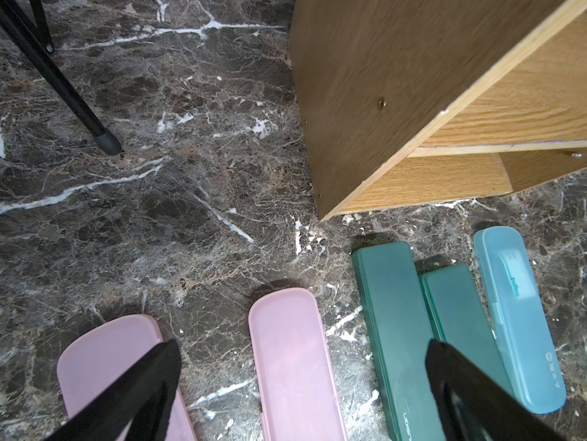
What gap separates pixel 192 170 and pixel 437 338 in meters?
0.34

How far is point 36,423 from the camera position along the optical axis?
22.1 cm

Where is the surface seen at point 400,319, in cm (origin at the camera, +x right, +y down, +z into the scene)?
(11.9, 10.3, 27.1)

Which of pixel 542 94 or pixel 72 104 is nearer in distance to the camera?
pixel 542 94

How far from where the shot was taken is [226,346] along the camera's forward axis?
259 mm

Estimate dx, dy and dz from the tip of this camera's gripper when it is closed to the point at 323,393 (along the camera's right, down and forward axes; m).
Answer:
(0.024, 0.111, 0.151)

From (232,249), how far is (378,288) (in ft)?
0.56

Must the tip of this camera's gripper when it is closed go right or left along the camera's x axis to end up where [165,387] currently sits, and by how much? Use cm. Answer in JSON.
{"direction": "left", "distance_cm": 5.0}

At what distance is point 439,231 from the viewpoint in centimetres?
34.1

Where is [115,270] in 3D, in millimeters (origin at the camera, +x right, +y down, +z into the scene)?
(-176, 46, 258)

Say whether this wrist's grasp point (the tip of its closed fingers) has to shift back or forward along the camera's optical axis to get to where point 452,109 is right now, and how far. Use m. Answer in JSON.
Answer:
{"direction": "forward", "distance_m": 0.017}

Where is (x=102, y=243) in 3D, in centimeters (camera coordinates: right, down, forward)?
(-19.2, 2.1, 26.2)

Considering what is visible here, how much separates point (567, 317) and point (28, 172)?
70.4 cm

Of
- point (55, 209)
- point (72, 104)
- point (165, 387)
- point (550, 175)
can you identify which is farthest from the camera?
point (550, 175)

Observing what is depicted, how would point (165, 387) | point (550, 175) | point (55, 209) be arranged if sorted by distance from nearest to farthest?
point (165, 387), point (55, 209), point (550, 175)

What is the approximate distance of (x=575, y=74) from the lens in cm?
20.4

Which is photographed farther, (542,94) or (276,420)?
(276,420)

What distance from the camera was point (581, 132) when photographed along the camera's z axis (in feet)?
0.61

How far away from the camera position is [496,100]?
17.5 centimetres

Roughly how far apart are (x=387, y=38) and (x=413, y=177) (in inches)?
8.56

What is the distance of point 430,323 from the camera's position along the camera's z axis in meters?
0.28

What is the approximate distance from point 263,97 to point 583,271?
56.1 cm

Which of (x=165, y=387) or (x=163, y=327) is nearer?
(x=165, y=387)

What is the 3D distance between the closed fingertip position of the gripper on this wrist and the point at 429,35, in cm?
14.9

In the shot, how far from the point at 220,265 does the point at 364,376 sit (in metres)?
0.20

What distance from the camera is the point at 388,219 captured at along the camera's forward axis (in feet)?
1.08

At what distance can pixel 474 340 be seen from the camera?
0.28m
